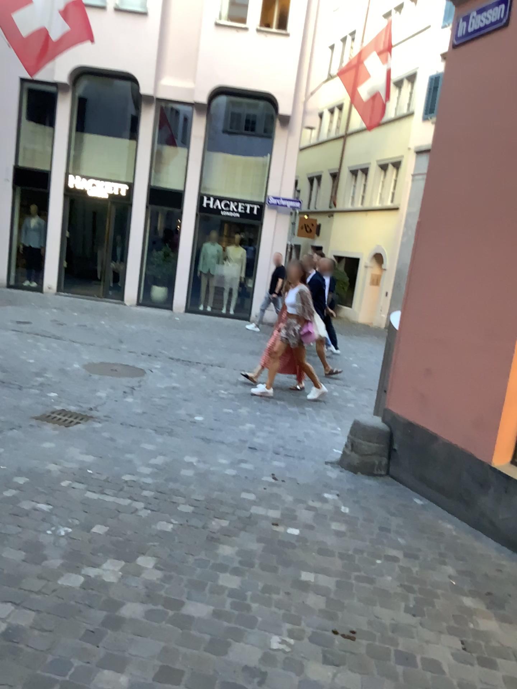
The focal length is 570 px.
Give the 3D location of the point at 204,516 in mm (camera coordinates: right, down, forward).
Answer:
(-296, 1005, 3195)

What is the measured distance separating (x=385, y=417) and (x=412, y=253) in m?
1.31

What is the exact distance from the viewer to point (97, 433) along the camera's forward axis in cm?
443

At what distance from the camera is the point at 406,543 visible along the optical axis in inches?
127

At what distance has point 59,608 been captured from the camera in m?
2.15

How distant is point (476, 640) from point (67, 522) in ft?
6.38

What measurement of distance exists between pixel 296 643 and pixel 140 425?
294cm

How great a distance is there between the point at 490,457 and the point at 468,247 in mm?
1376

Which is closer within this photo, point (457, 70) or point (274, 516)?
point (274, 516)

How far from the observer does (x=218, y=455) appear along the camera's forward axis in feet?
14.3

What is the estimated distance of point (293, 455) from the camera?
15.2ft

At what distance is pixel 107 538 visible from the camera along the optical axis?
2.76 meters

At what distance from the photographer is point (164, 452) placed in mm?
4230

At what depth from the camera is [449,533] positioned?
11.5ft

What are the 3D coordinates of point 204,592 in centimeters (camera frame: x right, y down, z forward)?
(-22, 107, 240)

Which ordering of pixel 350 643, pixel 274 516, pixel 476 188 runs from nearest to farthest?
1. pixel 350 643
2. pixel 274 516
3. pixel 476 188

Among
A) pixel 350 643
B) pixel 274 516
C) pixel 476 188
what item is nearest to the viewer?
pixel 350 643

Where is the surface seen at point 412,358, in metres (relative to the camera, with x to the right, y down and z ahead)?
(1.17, 0.16, 4.34)

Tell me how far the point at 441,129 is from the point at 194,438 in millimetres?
3033

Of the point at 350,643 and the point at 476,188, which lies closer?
the point at 350,643

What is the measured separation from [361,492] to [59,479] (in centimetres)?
200

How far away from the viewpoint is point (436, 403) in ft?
13.2
